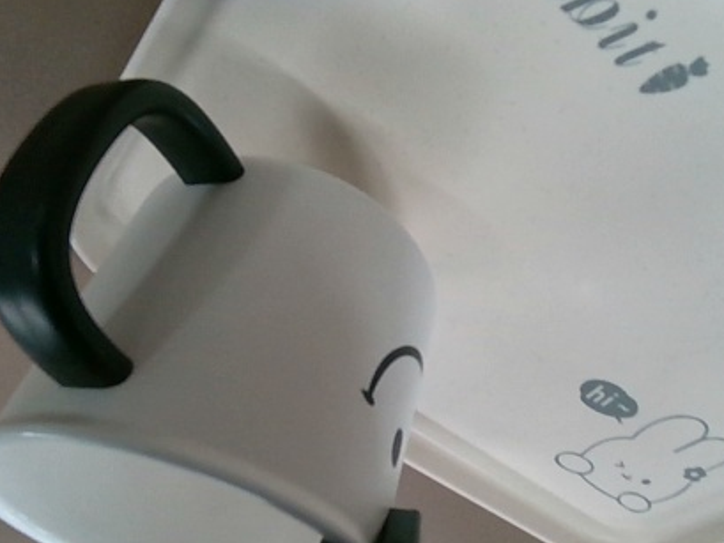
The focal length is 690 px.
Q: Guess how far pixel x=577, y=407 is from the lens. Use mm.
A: The camera is 264 mm from pixel x=577, y=407.
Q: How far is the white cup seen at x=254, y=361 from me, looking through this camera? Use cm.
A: Its depth is about 12.9 cm.
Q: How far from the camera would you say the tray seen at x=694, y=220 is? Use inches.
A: Roughly 7.9 in.
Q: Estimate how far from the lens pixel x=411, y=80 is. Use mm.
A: It's 191 mm away.
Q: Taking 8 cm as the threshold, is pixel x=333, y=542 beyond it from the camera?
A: yes
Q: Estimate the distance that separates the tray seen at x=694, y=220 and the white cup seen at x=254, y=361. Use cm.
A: About 14.5 cm.
